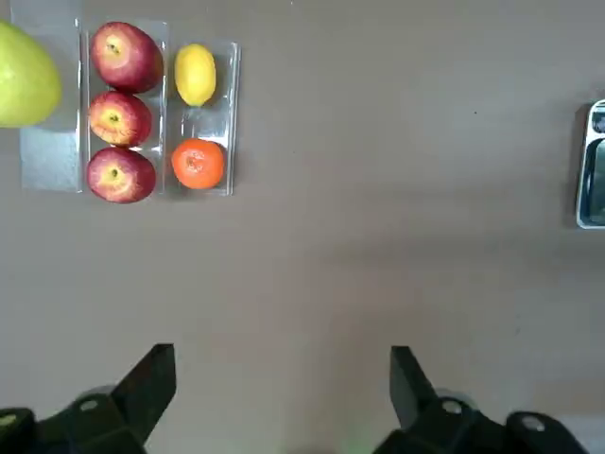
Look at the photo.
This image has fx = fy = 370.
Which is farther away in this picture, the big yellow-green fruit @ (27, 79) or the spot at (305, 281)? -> The spot at (305, 281) is further away.
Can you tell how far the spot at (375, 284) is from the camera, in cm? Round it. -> Roughly 64 centimeters from the viewpoint.
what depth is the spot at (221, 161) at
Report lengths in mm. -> It's about 553 millimeters away.
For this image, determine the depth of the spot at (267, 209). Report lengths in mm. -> Maybe 619 millimeters.
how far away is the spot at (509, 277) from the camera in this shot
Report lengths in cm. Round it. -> It's about 64 centimeters away.
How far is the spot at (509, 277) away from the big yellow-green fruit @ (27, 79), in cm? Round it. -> It comes to 74 centimeters.
